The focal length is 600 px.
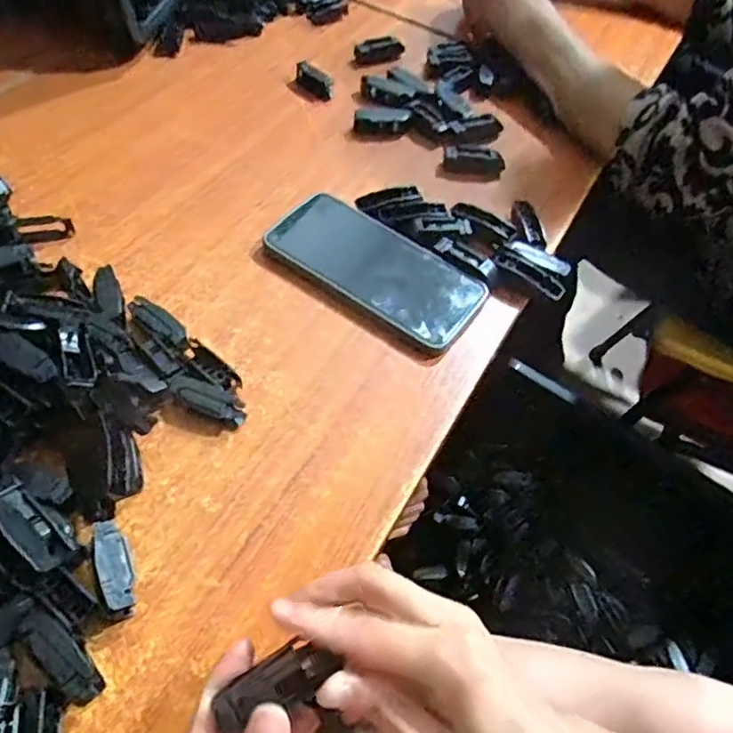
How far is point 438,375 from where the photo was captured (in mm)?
413

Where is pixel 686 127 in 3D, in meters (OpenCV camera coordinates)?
(0.267, -0.200, 0.500)

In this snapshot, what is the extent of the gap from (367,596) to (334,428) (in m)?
0.142

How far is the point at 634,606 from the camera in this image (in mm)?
754

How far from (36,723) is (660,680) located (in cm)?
34.6

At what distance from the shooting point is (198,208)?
1.592ft

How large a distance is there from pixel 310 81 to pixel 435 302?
30.0 centimetres

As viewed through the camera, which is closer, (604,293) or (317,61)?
(317,61)

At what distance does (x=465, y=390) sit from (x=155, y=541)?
0.704 feet

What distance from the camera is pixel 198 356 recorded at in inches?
15.58

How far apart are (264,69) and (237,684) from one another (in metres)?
0.564

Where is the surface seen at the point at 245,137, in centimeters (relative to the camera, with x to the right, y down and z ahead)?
(-11.1, -20.9, 54.4)

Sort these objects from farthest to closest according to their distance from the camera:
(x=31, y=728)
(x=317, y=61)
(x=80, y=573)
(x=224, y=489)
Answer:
(x=317, y=61)
(x=224, y=489)
(x=80, y=573)
(x=31, y=728)

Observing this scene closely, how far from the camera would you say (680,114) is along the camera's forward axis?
1.667 feet

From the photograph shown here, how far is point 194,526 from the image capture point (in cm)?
33.8

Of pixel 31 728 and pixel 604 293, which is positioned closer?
pixel 31 728

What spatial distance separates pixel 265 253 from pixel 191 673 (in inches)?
11.48

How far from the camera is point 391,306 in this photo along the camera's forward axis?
0.433m

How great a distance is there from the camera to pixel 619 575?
2.500 feet

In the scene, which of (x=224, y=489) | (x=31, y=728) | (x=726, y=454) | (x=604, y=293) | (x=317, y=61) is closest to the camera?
(x=31, y=728)

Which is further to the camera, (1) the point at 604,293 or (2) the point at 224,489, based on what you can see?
(1) the point at 604,293

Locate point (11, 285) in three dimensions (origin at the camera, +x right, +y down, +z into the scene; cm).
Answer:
(-23.7, -5.4, 39.9)

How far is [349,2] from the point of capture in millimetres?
695
